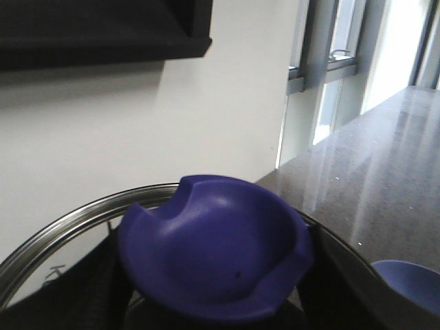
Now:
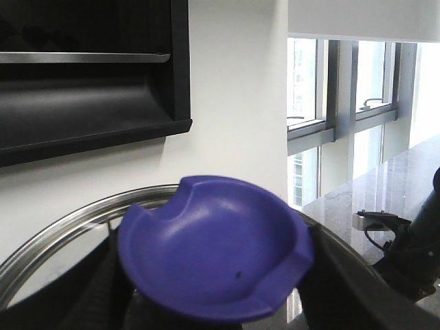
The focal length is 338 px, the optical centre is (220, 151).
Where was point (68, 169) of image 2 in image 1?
[30, 95]
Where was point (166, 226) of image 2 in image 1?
moved
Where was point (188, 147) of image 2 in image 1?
[189, 80]
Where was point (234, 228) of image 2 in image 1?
moved
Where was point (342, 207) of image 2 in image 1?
[331, 162]
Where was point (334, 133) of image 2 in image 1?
[304, 83]
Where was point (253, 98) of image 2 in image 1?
[264, 25]
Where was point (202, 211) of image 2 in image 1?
moved
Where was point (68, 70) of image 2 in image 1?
out of view
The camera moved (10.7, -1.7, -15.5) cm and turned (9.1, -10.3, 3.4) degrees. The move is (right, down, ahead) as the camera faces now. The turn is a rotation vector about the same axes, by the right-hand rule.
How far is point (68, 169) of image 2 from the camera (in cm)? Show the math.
Same point in image 1: (30, 95)
Lens distortion: small
With the camera's turn undone = (30, 95) rotated by (-9.1, 10.3, -3.4) degrees = (104, 160)
Disparity in x = 104 − 68 = 36 px
Pixels from centre = 104 − 220 = -116 px
Depth = (focal length × move right − pixels from centre × move ahead) ÷ disparity = (338 × 10.7 − (-116) × (-15.5)) ÷ 36 = (3616.6 − 1798) ÷ 36 = 1818.6 ÷ 36 = 50.5 cm
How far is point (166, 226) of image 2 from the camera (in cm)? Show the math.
Same point in image 1: it moved, so can't triangulate
Depth ≈ 12.0 cm
